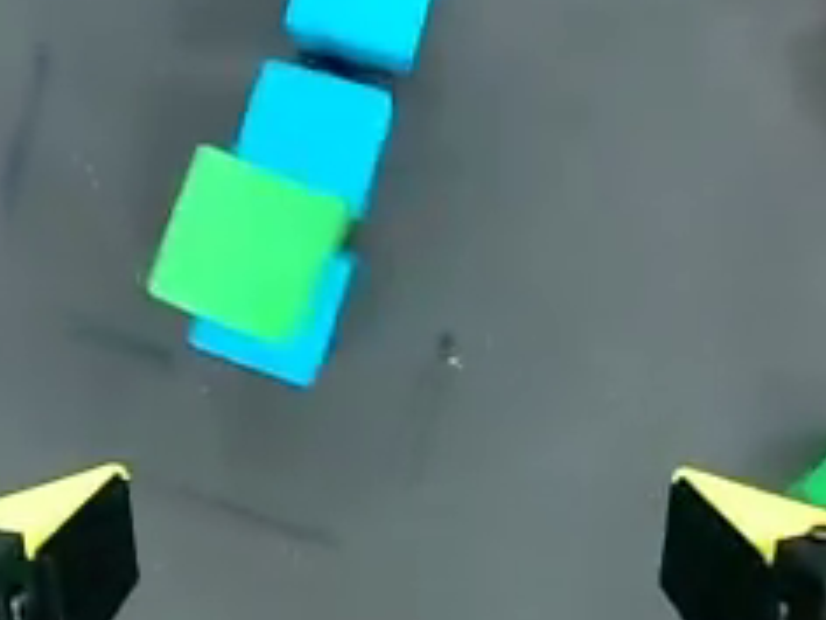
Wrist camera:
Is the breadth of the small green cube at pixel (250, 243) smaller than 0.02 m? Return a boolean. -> false
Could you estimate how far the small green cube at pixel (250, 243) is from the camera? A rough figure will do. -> 13 cm
